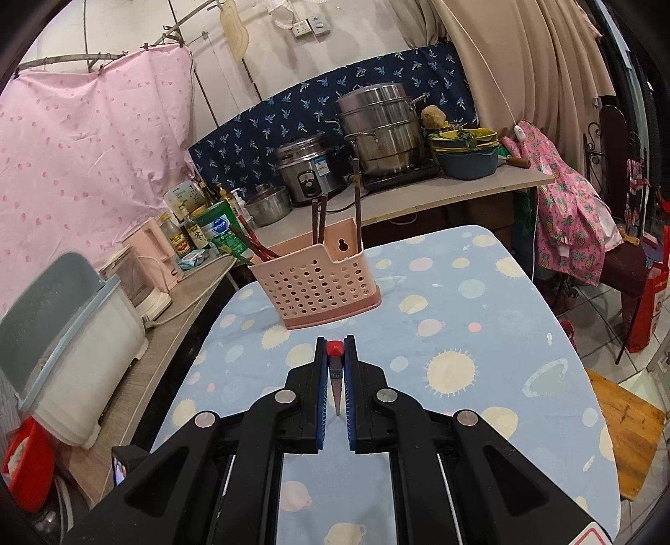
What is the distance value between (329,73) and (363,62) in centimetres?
16.2

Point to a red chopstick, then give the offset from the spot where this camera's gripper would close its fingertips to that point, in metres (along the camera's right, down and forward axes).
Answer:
(335, 349), offset (-0.002, -0.006, -0.016)

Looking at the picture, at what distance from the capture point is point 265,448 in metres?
0.054

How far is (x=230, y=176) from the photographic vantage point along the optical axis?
1.234 meters

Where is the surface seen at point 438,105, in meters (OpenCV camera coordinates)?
(0.449, -0.778, 0.885)

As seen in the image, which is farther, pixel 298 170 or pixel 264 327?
pixel 298 170

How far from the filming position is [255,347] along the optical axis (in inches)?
18.46

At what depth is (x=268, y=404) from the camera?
0.071m

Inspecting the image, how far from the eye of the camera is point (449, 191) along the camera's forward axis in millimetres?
681

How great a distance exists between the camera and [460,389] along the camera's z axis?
0.861 feet

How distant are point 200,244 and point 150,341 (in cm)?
62.8

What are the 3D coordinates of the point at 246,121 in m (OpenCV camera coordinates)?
(-0.437, -0.779, 1.034)

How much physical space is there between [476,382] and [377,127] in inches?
30.66

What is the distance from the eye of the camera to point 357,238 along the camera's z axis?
0.393 m

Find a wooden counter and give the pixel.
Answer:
(162, 338)

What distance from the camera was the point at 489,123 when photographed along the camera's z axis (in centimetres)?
82.8

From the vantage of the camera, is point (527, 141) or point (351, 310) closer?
point (351, 310)

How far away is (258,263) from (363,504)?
0.394m

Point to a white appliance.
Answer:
(72, 347)

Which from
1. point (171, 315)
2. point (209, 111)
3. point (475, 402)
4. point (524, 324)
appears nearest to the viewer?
point (475, 402)

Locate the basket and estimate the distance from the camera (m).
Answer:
(318, 285), 0.419 m
